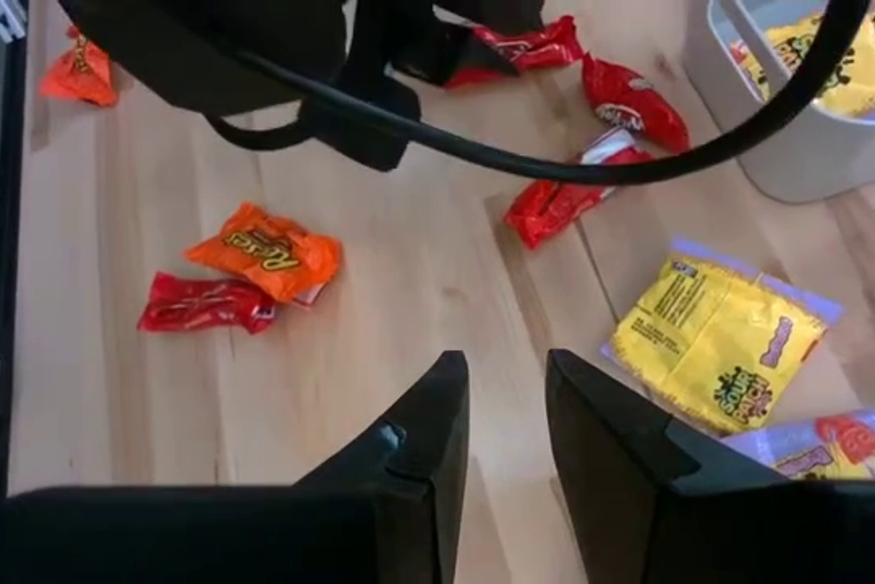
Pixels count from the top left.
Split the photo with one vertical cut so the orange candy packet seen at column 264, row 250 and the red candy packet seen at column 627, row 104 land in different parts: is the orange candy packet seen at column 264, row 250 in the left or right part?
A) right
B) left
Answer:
B)
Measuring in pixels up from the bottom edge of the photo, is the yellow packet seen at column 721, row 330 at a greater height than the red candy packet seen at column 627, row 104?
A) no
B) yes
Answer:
A)
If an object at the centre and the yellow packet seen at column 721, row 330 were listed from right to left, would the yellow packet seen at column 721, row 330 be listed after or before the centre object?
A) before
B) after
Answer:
A)
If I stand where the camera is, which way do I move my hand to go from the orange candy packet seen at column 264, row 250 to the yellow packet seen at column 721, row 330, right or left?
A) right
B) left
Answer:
A)
